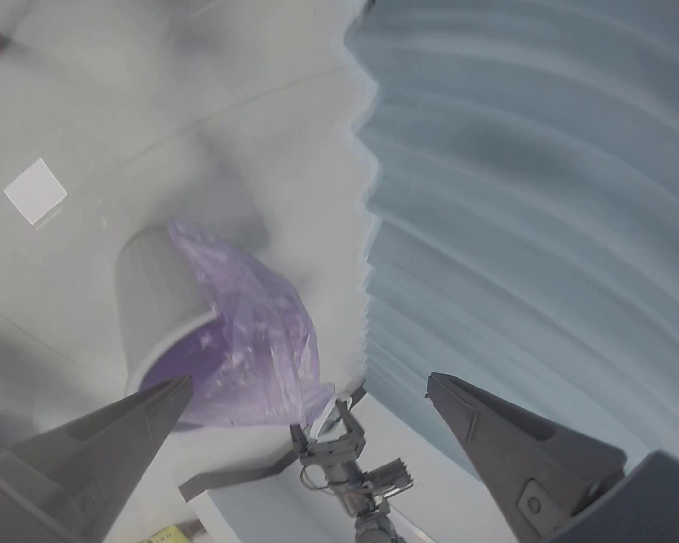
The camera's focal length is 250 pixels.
The distance between the camera and pixel (173, 185) comes out to 31.2 centimetres.
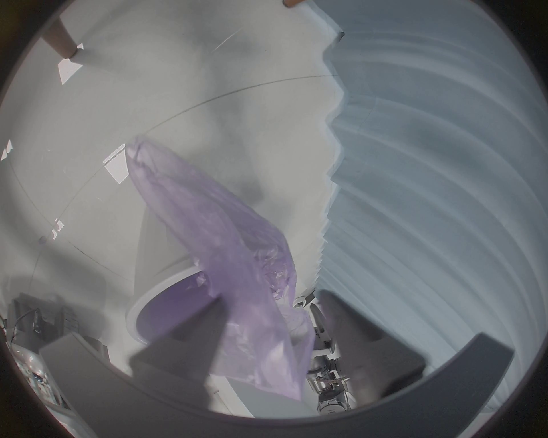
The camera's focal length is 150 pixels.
The distance between the camera and pixel (232, 103) comes out to 24.2 centimetres.
